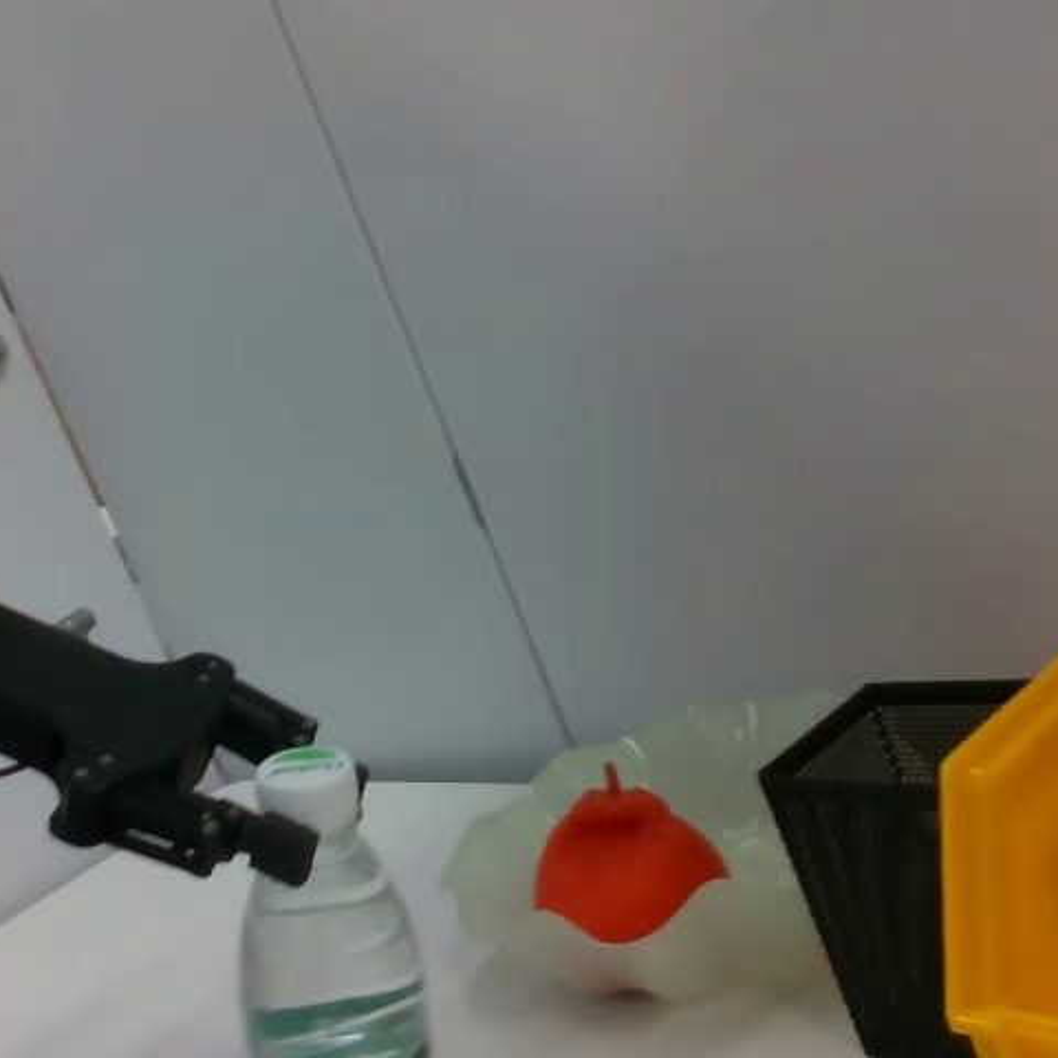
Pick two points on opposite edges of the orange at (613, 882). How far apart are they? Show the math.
Real span ≈ 6.2 cm
Edges: (577, 926), (673, 813)
Span in the image = √((673 − 577)² + (926 − 813)²) = 148 px
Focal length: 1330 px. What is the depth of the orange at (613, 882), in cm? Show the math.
Depth = focal length × real span / span in the image = 1330 × 6.2 / 148 = 55.7 cm
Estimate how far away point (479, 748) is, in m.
0.910
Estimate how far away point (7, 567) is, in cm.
104.9
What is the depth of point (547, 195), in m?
0.692
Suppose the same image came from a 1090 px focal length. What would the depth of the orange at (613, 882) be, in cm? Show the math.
Depth = focal length × real span / span in the image = 1090 × 6.2 / 148 = 45.7 cm
